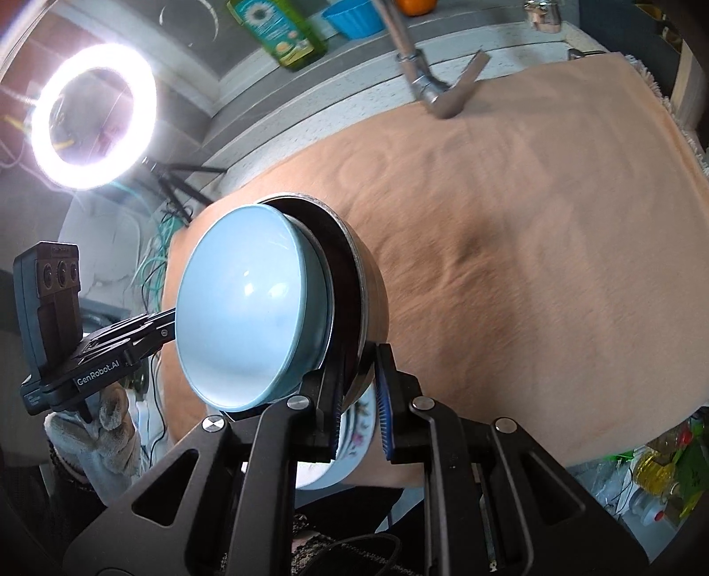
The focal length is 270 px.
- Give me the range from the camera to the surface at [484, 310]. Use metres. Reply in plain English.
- The estimated depth of the surface at [484, 310] from the camera is 0.202 m.
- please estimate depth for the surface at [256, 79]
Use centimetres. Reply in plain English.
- From the viewpoint of this photo, the surface at [256, 79] is 42.5 cm away.
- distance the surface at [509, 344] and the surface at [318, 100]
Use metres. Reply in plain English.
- A string stretched from the surface at [509, 344] to the surface at [318, 100] would measure 0.459 m.
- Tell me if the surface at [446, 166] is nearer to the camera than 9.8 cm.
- no
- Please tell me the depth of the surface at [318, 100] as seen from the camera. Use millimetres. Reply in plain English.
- The depth of the surface at [318, 100] is 394 mm.
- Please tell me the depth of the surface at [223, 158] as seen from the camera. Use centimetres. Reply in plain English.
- The distance between the lens and the surface at [223, 158] is 49.1 cm.
